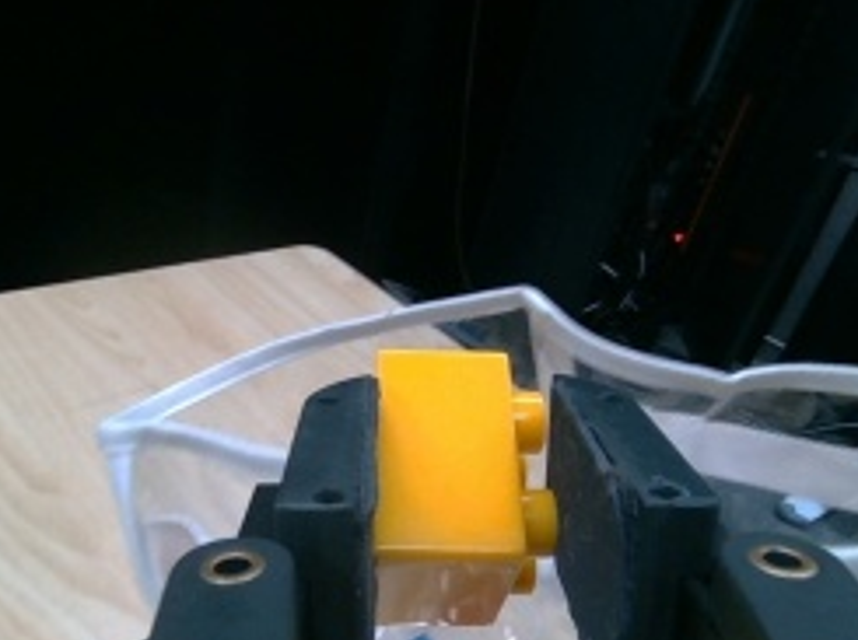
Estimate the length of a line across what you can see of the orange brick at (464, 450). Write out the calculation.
True size ~ 4.1 cm
Edges: (464, 351), (464, 624)
Size in the image = 624 - 351 = 273 px
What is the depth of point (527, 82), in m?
1.549
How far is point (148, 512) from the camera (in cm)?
26.0
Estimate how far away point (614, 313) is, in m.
2.026
